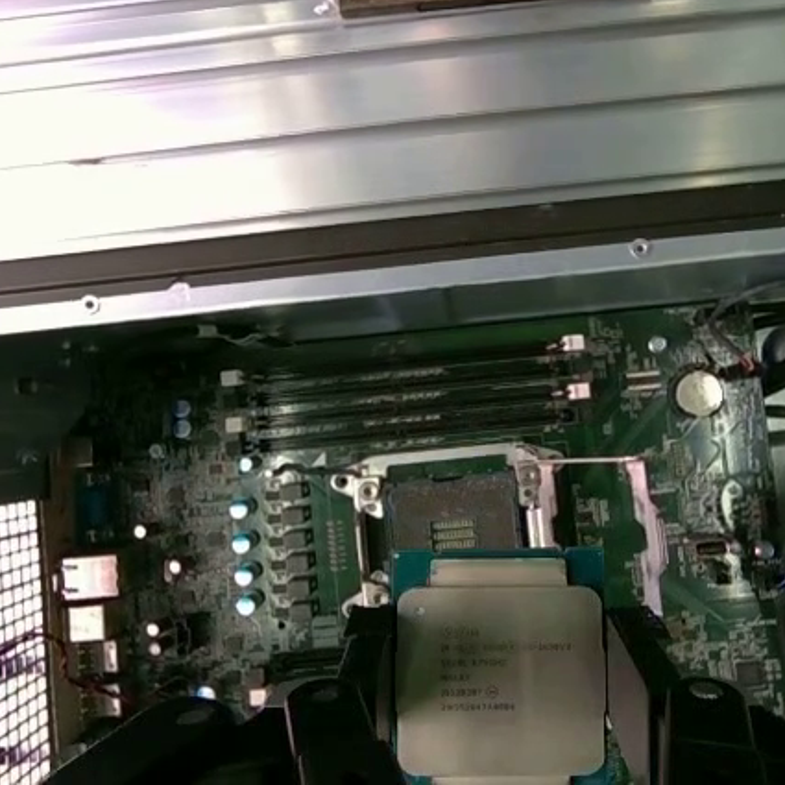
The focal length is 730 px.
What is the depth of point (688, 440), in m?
0.323
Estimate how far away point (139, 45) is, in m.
0.369
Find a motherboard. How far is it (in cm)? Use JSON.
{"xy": [261, 484], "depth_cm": 32.5}
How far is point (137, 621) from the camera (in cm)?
31.7
